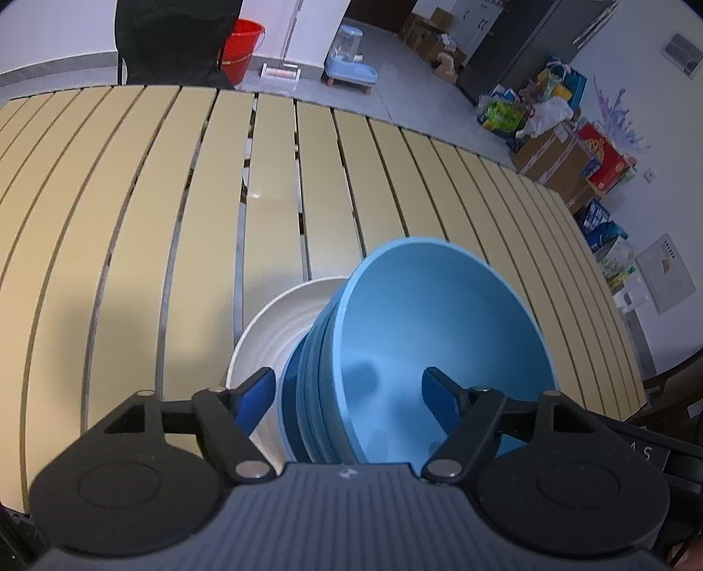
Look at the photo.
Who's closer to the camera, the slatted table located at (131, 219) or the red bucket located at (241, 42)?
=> slatted table
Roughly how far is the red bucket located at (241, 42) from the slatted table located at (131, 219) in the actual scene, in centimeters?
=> 129.8
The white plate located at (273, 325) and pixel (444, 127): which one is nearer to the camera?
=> white plate located at (273, 325)
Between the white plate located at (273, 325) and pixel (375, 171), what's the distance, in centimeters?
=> 26.6
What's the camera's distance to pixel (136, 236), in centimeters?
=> 23.9
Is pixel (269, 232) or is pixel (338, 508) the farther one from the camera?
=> pixel (269, 232)
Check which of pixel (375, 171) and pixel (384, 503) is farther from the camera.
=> pixel (375, 171)
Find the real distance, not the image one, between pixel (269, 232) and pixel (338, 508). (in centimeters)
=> 27.4
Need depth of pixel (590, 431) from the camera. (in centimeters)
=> 6.4
